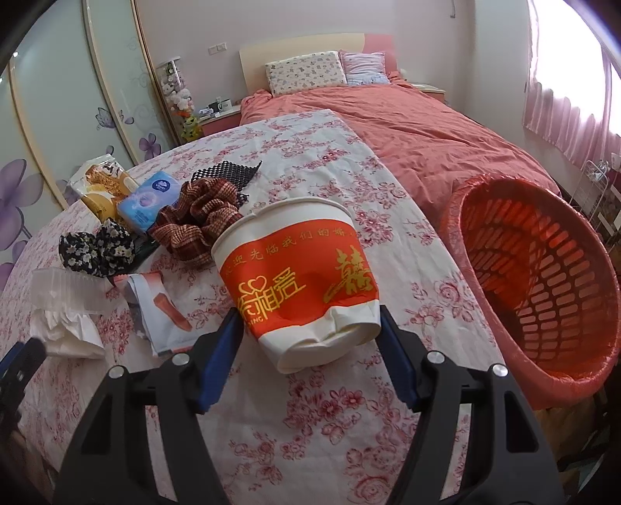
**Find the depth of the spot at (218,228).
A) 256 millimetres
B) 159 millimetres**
B) 159 millimetres

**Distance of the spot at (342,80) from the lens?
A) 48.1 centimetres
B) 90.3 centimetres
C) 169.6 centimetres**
C) 169.6 centimetres

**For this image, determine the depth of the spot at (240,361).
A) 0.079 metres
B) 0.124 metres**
B) 0.124 metres

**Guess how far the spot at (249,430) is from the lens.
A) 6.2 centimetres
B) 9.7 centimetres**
B) 9.7 centimetres

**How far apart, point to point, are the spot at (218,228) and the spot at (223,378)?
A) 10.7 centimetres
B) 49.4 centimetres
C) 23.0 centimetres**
A) 10.7 centimetres

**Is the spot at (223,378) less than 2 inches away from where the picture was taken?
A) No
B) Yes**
A) No

